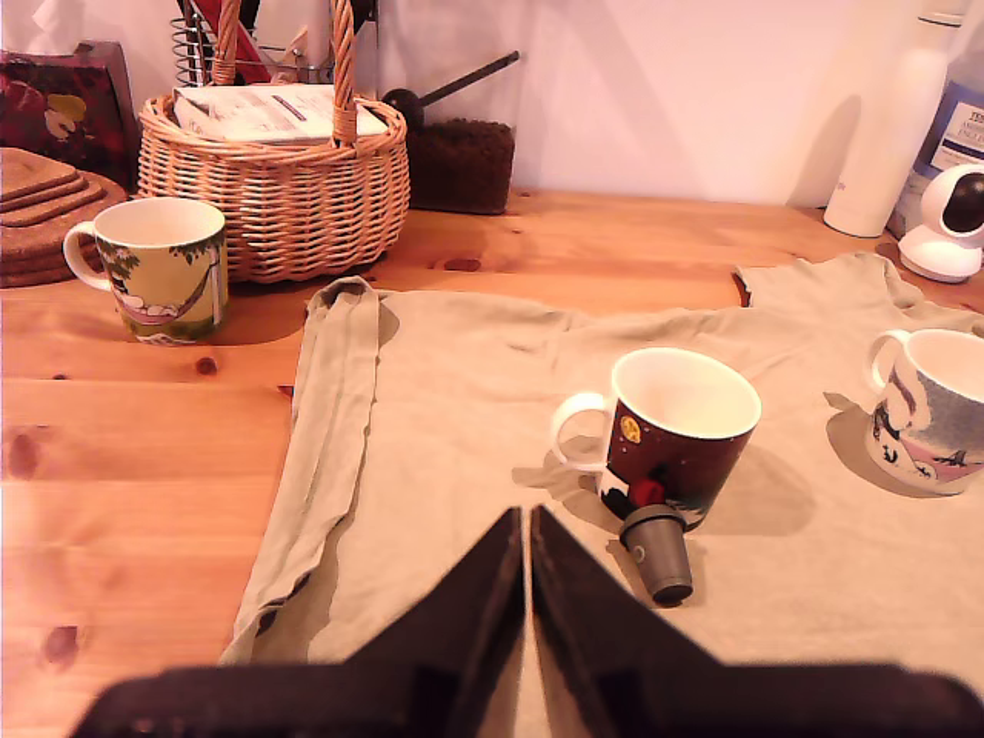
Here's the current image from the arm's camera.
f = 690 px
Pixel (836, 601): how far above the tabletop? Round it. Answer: Around 0 cm
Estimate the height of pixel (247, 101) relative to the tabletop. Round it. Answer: Around 13 cm
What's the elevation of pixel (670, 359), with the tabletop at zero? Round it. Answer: Around 7 cm
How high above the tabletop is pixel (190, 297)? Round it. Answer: Around 4 cm
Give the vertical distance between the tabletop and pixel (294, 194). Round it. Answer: Around 9 cm
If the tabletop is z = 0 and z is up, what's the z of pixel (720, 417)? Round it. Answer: Around 5 cm
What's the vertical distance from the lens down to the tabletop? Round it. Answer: Around 29 cm
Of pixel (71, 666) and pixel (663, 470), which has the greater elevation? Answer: Pixel (663, 470)
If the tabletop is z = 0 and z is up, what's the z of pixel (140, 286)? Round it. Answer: Around 5 cm
